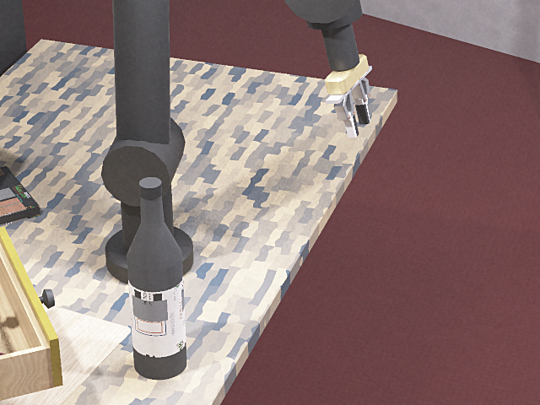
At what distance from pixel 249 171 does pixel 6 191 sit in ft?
1.37

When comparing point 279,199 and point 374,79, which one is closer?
point 279,199

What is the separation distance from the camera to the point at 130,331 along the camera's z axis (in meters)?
2.31

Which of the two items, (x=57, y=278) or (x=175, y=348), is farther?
(x=57, y=278)

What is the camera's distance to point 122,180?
2335 millimetres

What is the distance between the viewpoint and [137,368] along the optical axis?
2.23 m

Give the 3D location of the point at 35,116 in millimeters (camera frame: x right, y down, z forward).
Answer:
(-435, -159, 2903)

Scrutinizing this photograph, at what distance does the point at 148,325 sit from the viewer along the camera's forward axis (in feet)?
7.11

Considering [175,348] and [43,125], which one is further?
[43,125]

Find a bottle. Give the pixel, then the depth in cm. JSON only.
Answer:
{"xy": [156, 291], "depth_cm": 213.7}

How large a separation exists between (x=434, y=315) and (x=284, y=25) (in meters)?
1.78

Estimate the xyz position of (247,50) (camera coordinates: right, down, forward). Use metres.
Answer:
(-0.075, -0.509, 5.240)

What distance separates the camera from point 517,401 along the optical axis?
3616mm

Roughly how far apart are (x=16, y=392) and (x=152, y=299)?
245 mm

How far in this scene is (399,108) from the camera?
4870 millimetres

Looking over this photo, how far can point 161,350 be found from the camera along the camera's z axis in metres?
2.19

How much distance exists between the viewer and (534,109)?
485.6cm

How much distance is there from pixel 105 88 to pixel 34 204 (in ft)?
1.54
